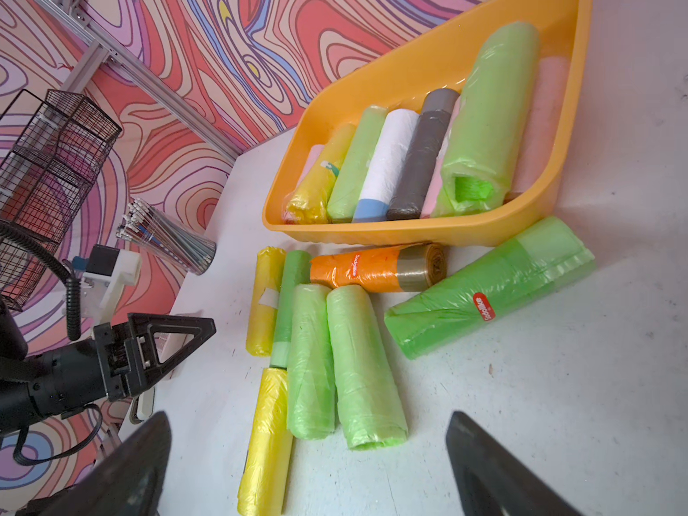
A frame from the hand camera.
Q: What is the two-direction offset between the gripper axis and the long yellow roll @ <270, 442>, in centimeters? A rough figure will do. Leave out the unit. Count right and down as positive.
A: [-4, +21]
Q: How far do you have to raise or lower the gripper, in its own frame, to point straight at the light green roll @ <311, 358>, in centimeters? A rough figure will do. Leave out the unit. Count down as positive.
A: +13
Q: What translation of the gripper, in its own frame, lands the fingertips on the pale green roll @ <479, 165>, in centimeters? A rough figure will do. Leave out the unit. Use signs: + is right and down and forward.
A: [+12, -5, +16]
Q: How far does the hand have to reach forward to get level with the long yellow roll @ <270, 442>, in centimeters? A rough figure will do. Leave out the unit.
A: 14
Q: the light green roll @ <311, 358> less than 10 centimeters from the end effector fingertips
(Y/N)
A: N
